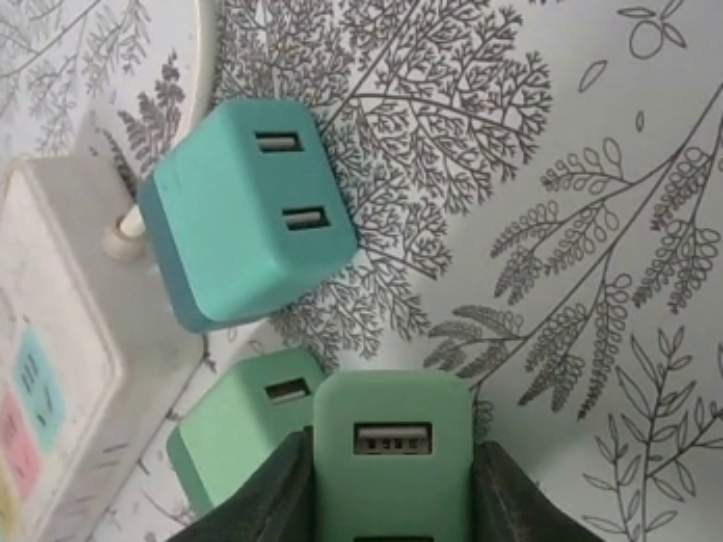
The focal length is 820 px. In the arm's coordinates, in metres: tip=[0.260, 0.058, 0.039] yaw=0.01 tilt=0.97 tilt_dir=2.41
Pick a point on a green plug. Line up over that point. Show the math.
Green plug: at (393, 526)
Spot straight below the gripper: (496, 421)
Gap right in the picture ≈ 0.016 m (as if seen from straight overhead; perspective puts the point's pixel left of the landing spot)
Gap up in the picture ≈ -0.002 m
Picture right, in the arm's axes = (cos(yaw), sin(yaw)) = (cos(0.01), sin(0.01)) = (1.000, 0.010)
Picture up, in the arm's axes = (-sin(yaw), cos(yaw)) = (-0.010, 1.000)
Move = gap right × picture right + gap up × picture up = 0.016 × (1.000, 0.010) + (-0.002) × (-0.010, 1.000) = (0.016, -0.002) m
New position = tip + move = (0.260, 0.058) + (0.016, -0.002) = (0.276, 0.056) m
Length of the move = √(0.016² + (-0.002)²) = 0.016 m
Lined up already (within 0.02 m)? 0.016 < 0.02, so yes
